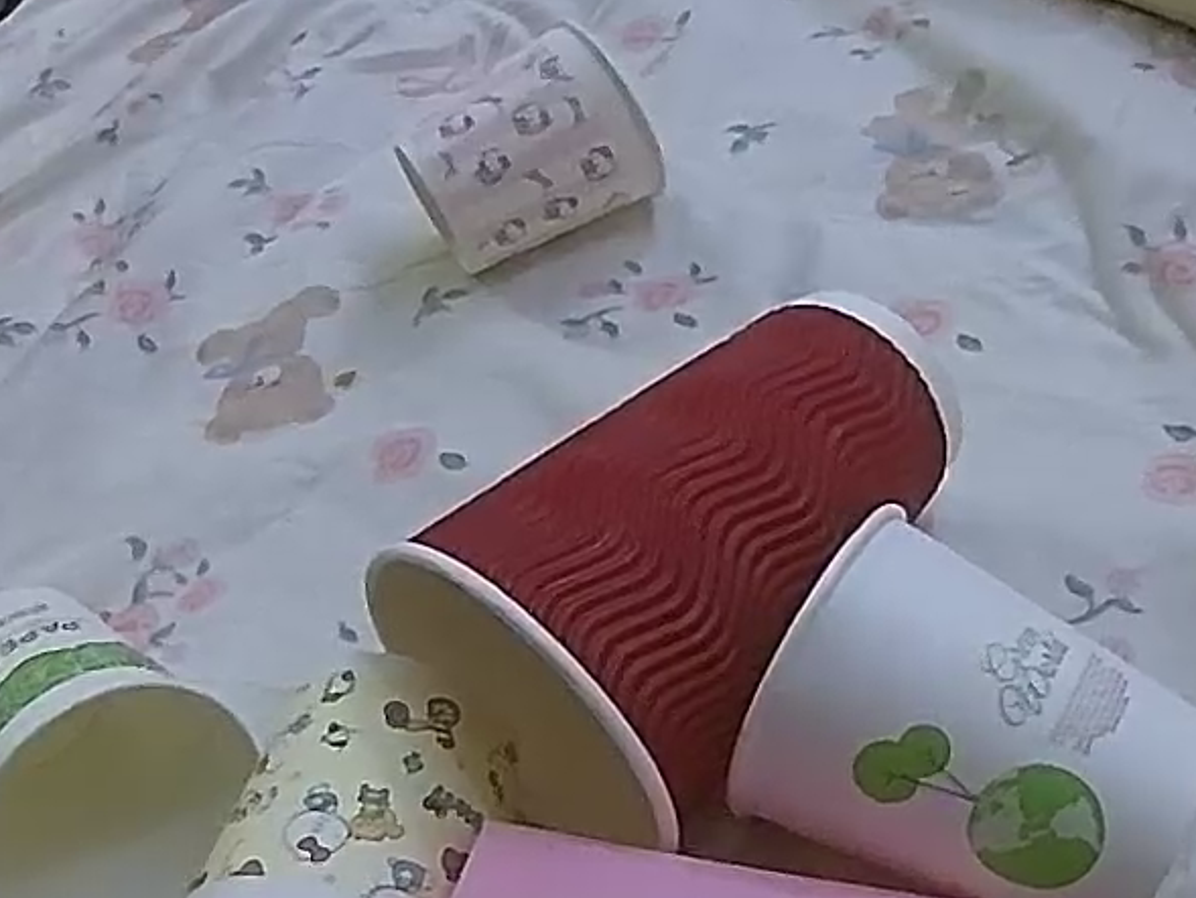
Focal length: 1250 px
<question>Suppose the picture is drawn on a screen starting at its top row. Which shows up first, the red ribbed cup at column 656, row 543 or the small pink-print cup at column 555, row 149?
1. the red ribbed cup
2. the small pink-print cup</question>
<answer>2. the small pink-print cup</answer>
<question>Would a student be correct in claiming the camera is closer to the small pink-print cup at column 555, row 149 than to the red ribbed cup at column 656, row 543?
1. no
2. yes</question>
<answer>1. no</answer>
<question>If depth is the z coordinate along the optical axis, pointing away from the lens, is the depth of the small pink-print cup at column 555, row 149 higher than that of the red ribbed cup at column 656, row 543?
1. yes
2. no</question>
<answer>1. yes</answer>
